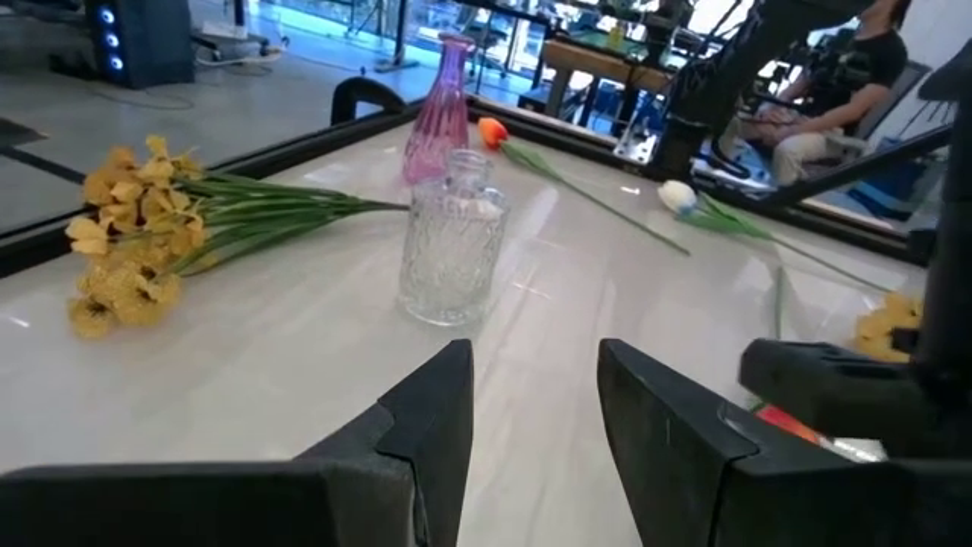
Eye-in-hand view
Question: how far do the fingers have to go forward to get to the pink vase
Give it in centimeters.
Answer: 41.4

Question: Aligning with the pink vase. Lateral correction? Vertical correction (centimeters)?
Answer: left: 6.0, up: 2.7

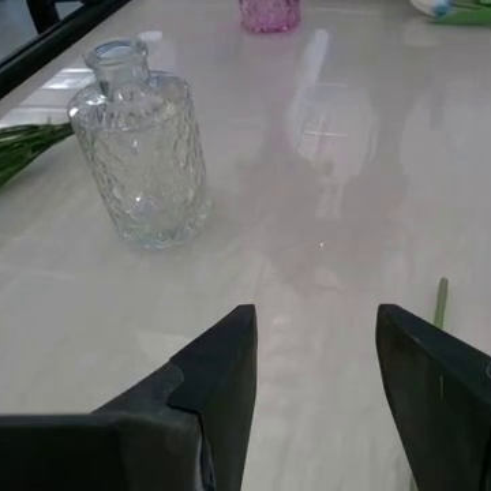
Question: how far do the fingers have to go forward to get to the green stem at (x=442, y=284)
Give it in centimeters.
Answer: 12.1

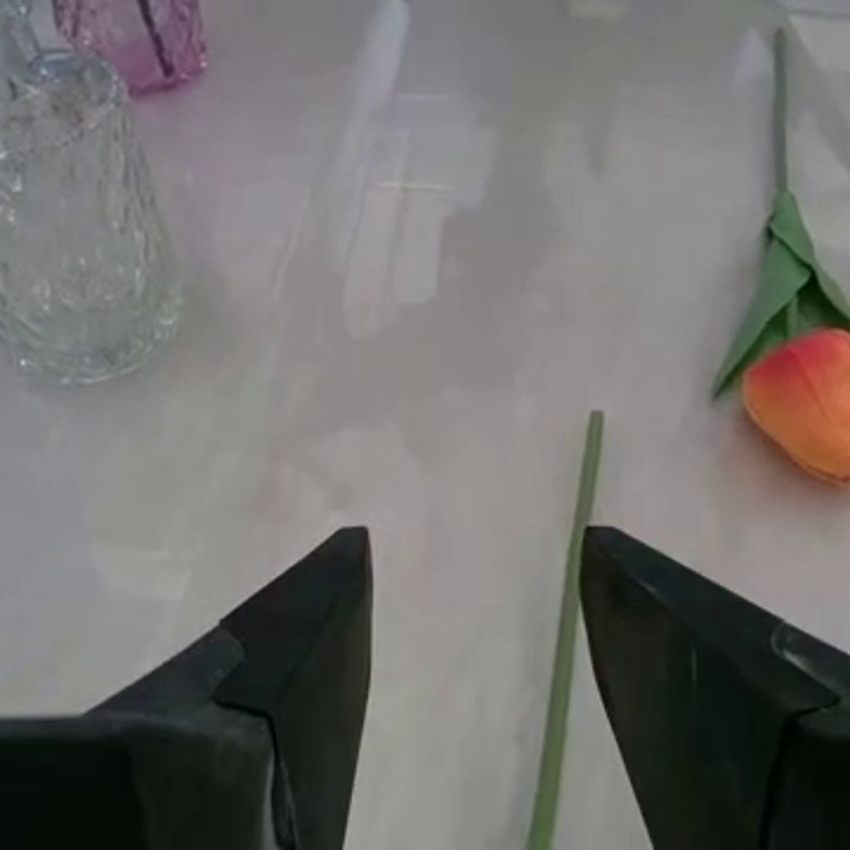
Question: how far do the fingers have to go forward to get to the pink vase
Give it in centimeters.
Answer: 33.2

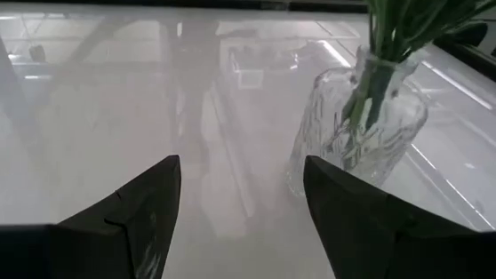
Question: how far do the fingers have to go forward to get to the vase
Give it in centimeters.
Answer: 4.4

